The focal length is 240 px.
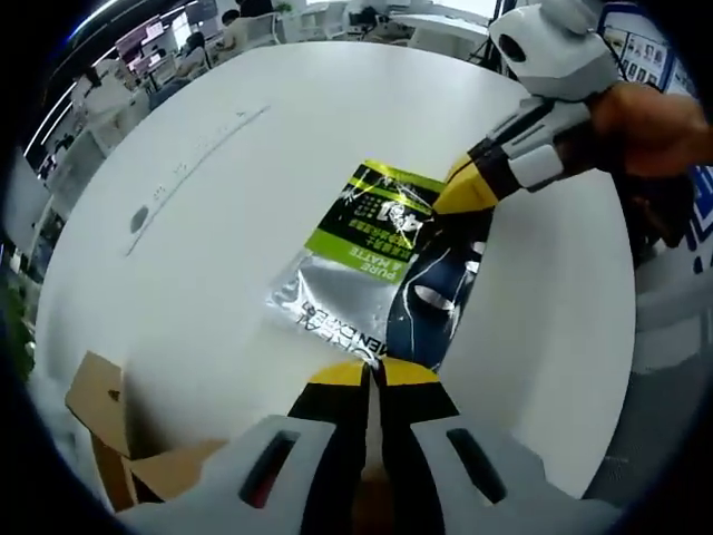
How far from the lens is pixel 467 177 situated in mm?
138

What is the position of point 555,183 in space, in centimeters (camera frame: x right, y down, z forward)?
(22.4, -9.0, 20.5)

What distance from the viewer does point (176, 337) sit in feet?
0.444

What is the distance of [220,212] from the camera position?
187mm

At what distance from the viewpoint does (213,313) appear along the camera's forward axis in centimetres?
14.6

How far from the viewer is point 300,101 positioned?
0.274 meters

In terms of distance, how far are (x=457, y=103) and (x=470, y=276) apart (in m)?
0.274

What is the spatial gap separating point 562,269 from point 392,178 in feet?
0.574

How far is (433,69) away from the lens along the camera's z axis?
344 millimetres

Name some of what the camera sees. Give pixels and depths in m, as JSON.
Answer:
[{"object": "white table", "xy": [223, 201], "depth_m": 0.193}, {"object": "soft pouch", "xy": [372, 262], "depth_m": 0.162}]

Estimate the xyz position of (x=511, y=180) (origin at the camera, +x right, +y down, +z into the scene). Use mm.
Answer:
(89, -48, 120)

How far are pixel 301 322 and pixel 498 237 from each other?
6.40 inches

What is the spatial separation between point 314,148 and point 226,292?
161 mm

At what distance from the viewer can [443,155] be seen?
8.46 inches

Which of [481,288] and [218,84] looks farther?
[218,84]

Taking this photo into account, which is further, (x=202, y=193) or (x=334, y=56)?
(x=334, y=56)

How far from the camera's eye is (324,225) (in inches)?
6.95

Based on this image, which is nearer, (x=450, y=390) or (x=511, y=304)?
(x=450, y=390)
